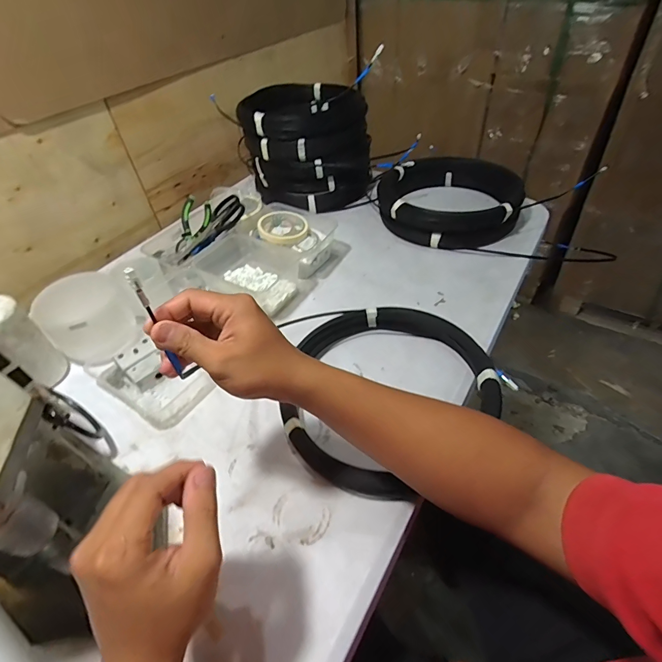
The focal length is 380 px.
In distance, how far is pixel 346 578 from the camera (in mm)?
372

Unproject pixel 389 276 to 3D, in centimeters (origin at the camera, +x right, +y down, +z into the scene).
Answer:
(10.6, -9.8, 69.3)

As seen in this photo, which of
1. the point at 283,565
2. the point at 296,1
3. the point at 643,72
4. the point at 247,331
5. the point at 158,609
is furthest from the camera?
the point at 296,1

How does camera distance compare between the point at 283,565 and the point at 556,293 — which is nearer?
the point at 283,565

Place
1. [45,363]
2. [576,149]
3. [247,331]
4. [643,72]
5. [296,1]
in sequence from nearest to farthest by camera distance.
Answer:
[247,331] → [45,363] → [643,72] → [576,149] → [296,1]

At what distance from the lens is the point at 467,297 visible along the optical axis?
2.075 feet

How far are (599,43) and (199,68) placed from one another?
100.8 centimetres

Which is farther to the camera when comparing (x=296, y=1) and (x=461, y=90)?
(x=296, y=1)

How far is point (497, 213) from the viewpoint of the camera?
27.07 inches

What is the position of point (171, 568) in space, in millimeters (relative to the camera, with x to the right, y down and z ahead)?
(-99, 147, 237)

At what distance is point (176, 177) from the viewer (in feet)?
3.32

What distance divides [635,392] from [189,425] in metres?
1.41

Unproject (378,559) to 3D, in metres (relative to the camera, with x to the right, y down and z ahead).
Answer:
(0.048, 0.228, 0.382)

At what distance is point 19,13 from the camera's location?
63.3 centimetres

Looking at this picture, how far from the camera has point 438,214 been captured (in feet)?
2.29

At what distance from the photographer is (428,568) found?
0.99 meters

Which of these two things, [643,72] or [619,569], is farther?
[643,72]

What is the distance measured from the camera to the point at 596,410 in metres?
1.23

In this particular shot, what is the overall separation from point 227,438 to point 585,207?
52.52 inches

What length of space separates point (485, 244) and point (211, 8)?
861 mm

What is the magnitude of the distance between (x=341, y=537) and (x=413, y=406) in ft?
0.57

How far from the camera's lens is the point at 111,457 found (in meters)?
0.50

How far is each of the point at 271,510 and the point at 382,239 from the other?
553 mm
